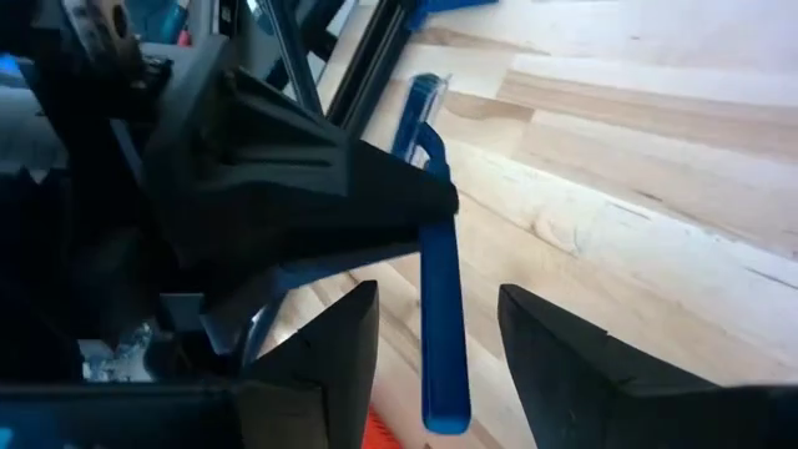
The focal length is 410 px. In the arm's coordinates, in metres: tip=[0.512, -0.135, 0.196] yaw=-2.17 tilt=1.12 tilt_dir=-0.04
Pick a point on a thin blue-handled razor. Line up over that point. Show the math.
Thin blue-handled razor: at (439, 312)
Going straight down, the gripper lands at: (439, 298)
Error right in the picture ~ 0.004 m
Error up in the picture ~ -0.006 m
Picture right, in the arm's axes = (cos(yaw), sin(yaw)) = (cos(-2.17), sin(-2.17)) = (-0.564, -0.826)
Picture up, in the arm's axes = (-sin(yaw), cos(yaw)) = (0.826, -0.564)
Move = error right * picture right + error up * picture up = 0.004 * (-0.564, -0.826) + (-0.006) * (0.826, -0.564) = (-0.007, 0.000) m
Target = tip + move = (0.512, -0.135) + (-0.007, 0.000) = (0.505, -0.135) m
Length of the move = sqrt((-0.007)**2 + 0.000**2) = 0.007 m
Lined up already (within 0.02 m)? 0.007 < 0.02, so yes
